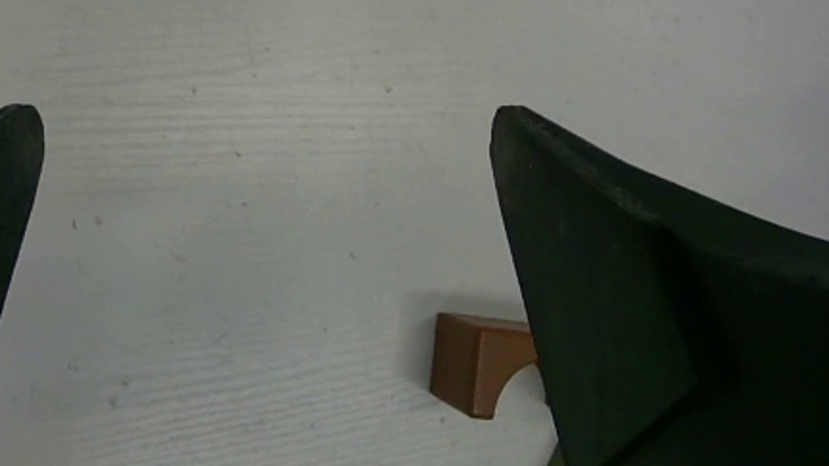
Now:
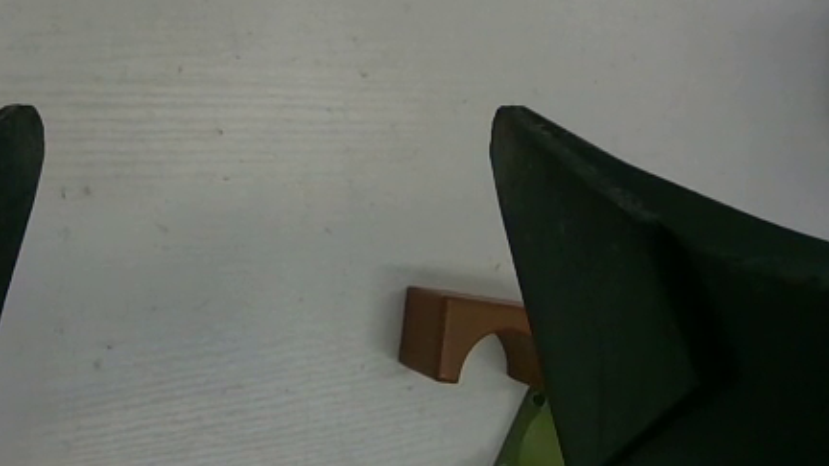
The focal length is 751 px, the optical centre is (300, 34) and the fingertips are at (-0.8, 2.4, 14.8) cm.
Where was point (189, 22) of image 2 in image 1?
[202, 39]
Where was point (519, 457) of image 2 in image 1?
out of view
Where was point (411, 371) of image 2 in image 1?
[443, 402]
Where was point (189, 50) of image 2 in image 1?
[203, 70]
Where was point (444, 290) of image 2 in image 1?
[476, 317]
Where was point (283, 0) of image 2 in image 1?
[301, 14]
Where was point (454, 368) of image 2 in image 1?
[488, 402]
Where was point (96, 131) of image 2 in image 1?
[107, 157]
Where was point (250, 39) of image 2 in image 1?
[267, 55]
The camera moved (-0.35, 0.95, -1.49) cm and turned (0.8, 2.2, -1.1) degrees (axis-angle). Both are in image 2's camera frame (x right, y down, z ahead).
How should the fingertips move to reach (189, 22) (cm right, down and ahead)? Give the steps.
In image 1: (202, 39)
Lens distortion: small
Corrected for the turn = (202, 39) rotated by (-0.8, -2.2, 1.1) degrees = (172, 47)
Parallax in y = 47 − 22 = 25 px
Pixels from centre = 47 − 34 = 13 px
Depth = (focal length × move down − pixels from centre × move ahead) ÷ parallax = (751 × 0.95 − 13 × (-1.49)) ÷ 25 = (713.45 − (-19.37)) ÷ 25 = 732.82 ÷ 25 = 29.3 cm
Right of the camera = (x − centre x) × depth ÷ focal length = (189 − 300) × 29.3 ÷ 751 = -4.3 cm
Down from the camera = (y − centre y) × depth ÷ focal length = (22 − 34) × 29.3 ÷ 751 = -0.5 cm
From the fingertips = (right, down, depth) − fingertips = (-4.3, -0.5, 29.3) − (-0.8, 2.4, 14.8) = (-3.5, -2.9, 14.5) cm
Would the fingertips close on that exact spot? no
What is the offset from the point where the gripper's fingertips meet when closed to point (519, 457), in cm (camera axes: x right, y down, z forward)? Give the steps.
In image 1: out of view, so can't triangulate
Estimated depth ≈ 28.6 cm
Right of the camera ≈ 8.5 cm
Down from the camera ≈ 16.3 cm
From the fingertips = (right, down, depth) − fingertips = (8.5, 16.3, 28.6) − (-0.8, 2.4, 14.8) = (9.3, 13.9, 13.8) cm
Would the fingertips close on that exact spot? no
